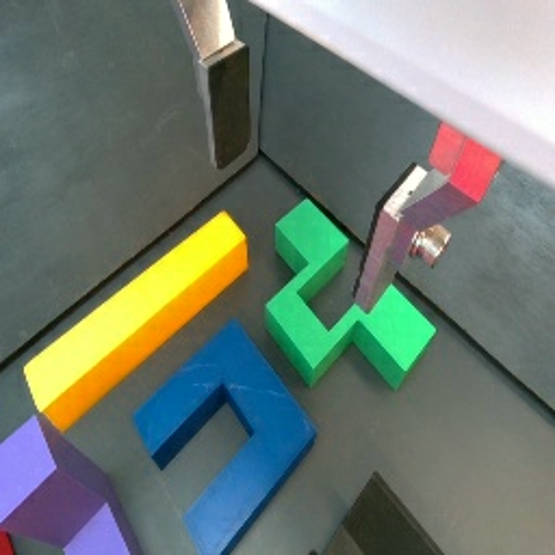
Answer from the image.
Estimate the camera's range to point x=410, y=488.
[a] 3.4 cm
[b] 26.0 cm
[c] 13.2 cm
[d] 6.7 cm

[b]

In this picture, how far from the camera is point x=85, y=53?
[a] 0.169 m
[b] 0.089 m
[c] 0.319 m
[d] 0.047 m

[c]

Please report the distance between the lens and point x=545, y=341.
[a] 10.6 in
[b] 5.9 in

[a]

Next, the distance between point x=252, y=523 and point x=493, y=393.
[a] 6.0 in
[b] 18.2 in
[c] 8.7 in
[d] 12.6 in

[c]

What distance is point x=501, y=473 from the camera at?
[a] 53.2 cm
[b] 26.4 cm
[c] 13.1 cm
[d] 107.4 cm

[b]

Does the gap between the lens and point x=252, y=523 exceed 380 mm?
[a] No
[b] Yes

[a]

